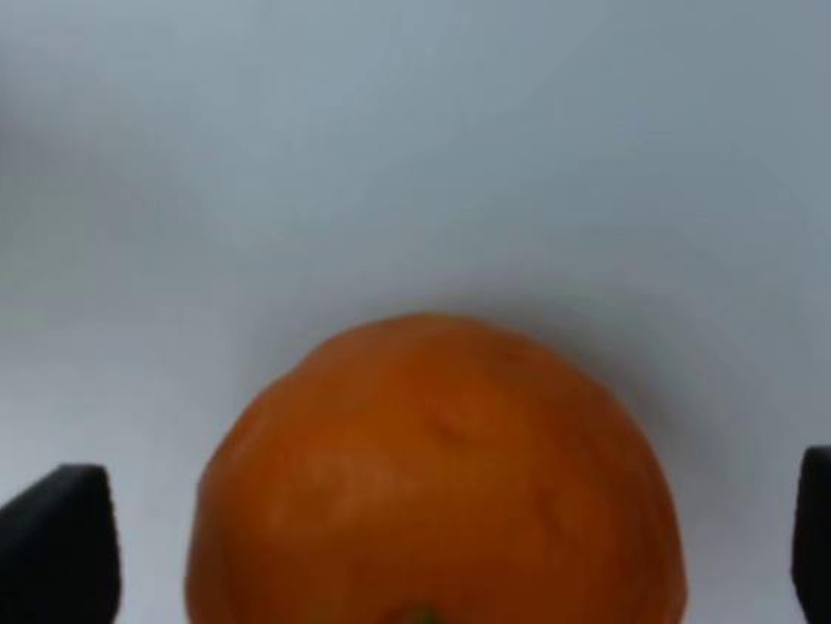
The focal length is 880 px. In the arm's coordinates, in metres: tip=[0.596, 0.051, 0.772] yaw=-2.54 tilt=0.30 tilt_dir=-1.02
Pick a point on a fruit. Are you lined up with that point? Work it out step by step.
Fruit: at (436, 470)
Going straight down, the gripper lands at: (458, 505)
Gap right in the image ~ -0.003 m
Gap up in the image ~ 0.007 m
Image right, in the arm's axes = (cos(yaw), sin(yaw)) = (cos(-2.54), sin(-2.54)) = (-0.824, -0.566)
Image up, in the arm's axes = (-sin(yaw), cos(yaw)) = (0.566, -0.824)
Move = gap right * image right + gap up * image up = -0.003 * (-0.824, -0.566) + 0.007 * (0.566, -0.824) = (0.006, -0.004) m
Target = tip + move = (0.596, 0.051) + (0.006, -0.004) = (0.602, 0.047) m
Distance to move = sqrt(0.006**2 + (-0.004)**2) = 0.007 m
Lined up (within 0.02 m)? 0.007 < 0.02, so yes
